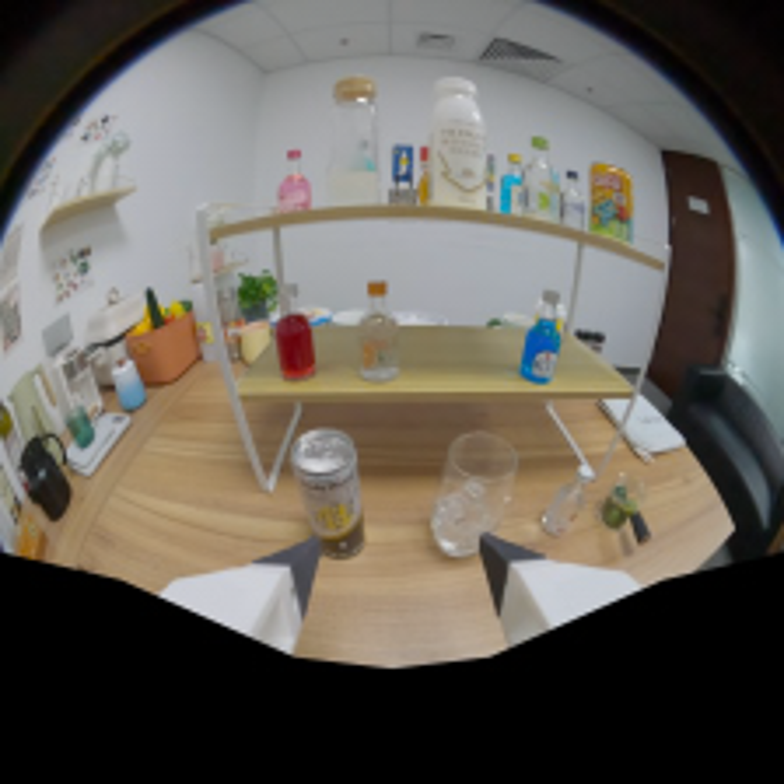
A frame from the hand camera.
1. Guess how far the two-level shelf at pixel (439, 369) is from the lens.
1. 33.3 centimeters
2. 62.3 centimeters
1
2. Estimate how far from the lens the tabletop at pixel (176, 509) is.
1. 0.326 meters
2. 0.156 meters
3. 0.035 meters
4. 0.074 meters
1
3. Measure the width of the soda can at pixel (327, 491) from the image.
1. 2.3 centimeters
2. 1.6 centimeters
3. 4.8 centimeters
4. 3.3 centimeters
3
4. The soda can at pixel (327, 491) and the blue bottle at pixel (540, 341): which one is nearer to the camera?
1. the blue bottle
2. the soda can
2
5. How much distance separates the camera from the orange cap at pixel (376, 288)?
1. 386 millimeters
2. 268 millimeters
2
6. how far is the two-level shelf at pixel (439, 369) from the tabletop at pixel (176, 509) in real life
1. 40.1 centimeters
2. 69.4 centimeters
1
